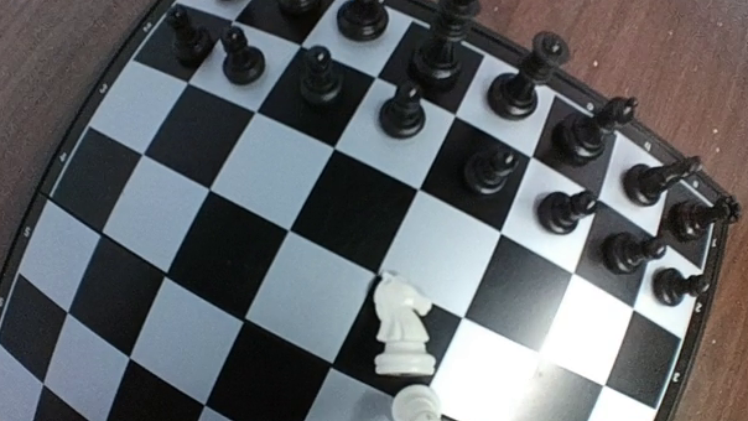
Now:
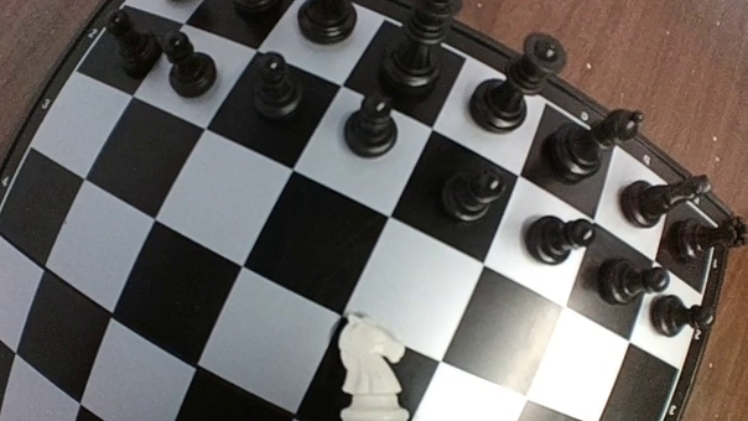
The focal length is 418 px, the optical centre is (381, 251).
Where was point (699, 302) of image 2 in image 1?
[696, 274]
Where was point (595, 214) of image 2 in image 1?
[600, 193]
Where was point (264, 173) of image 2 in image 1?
[308, 151]
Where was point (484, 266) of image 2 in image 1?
[501, 235]
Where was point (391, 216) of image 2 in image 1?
[420, 189]
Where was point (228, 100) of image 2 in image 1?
[276, 88]
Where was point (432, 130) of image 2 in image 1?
[455, 117]
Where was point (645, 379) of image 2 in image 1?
[649, 345]
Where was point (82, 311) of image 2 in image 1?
[137, 272]
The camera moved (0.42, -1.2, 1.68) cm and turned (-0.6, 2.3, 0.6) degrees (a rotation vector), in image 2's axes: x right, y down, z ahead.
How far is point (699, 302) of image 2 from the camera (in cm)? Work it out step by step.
In image 1: (696, 274)
Lens distortion: too large to triangulate
Depth by eye ~ 13.4 cm
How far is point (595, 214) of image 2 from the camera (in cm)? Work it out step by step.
In image 1: (600, 193)
Lens distortion: too large to triangulate
Depth by eye ~ 13.0 cm
